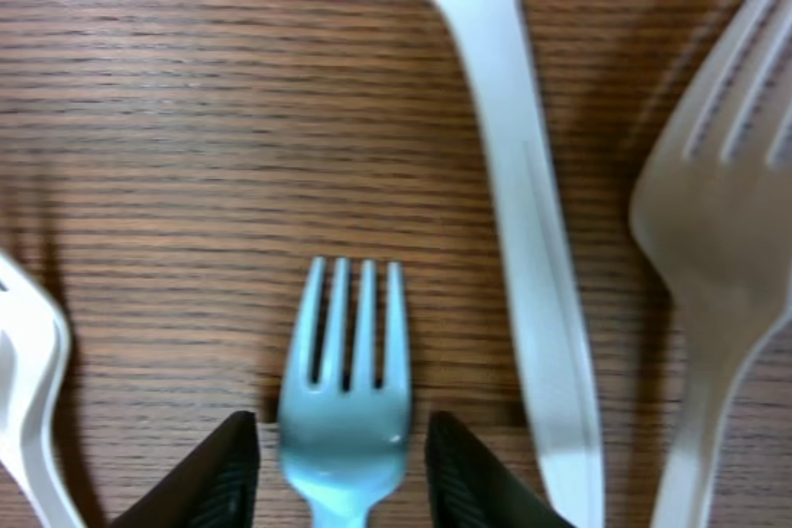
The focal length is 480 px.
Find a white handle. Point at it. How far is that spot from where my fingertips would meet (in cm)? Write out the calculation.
Where the fingertips would meet: at (342, 433), depth ≈ 9.5 cm
White handle: at (484, 21), depth ≈ 7.6 cm
Forward = object depth − fingertip depth = 7.6 − 9.5 = -1.9 cm
Right of the fingertips ≈ 2.3 cm
Down from the fingertips ≈ -7.3 cm
Straight-line distance = √(forward² + right² + down²) = √((-1.9)² + 2.3² + (-7.3)²) = 7.9 cm
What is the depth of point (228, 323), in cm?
9.8
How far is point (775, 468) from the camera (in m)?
0.100
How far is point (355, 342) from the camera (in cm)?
9.5
